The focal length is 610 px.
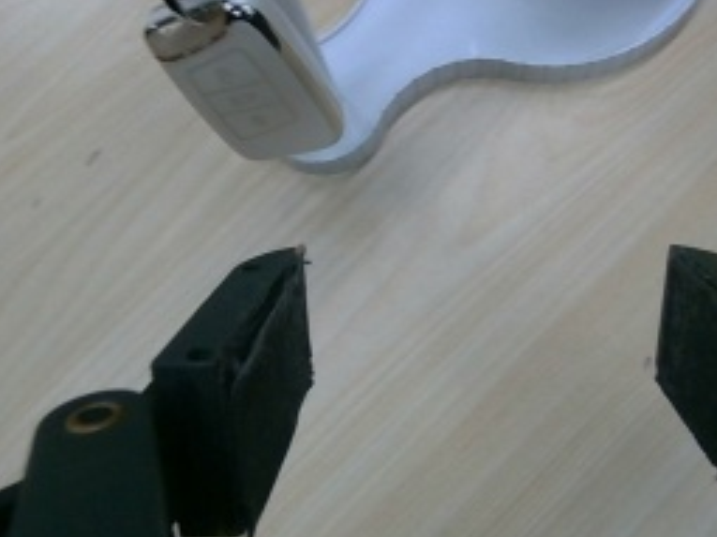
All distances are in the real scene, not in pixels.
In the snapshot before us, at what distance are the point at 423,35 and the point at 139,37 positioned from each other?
0.468ft

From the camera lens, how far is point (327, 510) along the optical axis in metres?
0.260

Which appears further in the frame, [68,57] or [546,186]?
[68,57]

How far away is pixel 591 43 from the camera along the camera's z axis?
262mm

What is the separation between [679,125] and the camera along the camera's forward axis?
263mm

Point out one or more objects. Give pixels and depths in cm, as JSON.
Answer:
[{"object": "white key fob", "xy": [243, 82], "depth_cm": 18.9}]

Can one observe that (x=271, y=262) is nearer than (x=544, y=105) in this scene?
Yes

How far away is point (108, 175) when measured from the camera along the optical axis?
0.303m

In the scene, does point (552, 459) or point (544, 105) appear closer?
point (552, 459)

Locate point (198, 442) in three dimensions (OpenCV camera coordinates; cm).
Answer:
(-1.8, 2.0, 7.3)

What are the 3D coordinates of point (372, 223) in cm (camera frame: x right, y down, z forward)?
(0.7, -2.1, 27.8)

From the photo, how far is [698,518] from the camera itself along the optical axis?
0.235 metres

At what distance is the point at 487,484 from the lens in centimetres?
25.1

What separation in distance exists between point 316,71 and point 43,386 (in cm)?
19.3

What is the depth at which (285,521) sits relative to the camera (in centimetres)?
26.2

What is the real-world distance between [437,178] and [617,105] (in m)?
0.091

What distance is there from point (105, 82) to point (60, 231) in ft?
0.248

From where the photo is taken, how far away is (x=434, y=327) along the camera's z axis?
0.265 m
